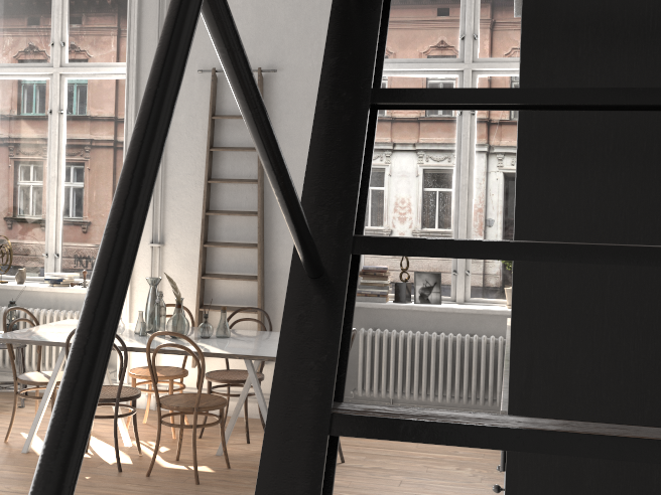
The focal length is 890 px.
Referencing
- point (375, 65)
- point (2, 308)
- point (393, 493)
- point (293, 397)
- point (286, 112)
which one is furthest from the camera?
point (2, 308)

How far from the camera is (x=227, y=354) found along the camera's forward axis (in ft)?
17.9

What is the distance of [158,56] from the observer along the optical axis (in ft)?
2.14

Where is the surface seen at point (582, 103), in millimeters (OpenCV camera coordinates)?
(347, -199, 1235)

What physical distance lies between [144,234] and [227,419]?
1.64 meters

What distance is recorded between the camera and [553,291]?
5.34ft

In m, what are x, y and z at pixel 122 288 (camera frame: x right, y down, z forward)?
(-0.13, 0.03, 0.57)

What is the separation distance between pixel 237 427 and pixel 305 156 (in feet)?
7.10

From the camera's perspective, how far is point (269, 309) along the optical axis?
7126mm

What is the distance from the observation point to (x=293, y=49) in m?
7.02

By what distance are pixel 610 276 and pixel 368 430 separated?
714mm

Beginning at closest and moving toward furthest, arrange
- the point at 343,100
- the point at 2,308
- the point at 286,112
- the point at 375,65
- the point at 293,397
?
1. the point at 293,397
2. the point at 343,100
3. the point at 375,65
4. the point at 286,112
5. the point at 2,308

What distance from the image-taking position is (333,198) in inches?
48.1

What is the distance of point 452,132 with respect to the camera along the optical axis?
7298 mm

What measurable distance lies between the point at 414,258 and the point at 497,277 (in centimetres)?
68

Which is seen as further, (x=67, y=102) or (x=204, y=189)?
(x=67, y=102)

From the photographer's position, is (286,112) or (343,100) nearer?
(343,100)

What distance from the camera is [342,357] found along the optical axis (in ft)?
3.92

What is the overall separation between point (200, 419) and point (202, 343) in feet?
4.79

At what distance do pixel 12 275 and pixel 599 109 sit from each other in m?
7.61

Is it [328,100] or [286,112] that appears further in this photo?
[286,112]

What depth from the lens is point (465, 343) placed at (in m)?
6.92

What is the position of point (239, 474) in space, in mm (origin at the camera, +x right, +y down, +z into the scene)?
(-572, 1421, 5619)
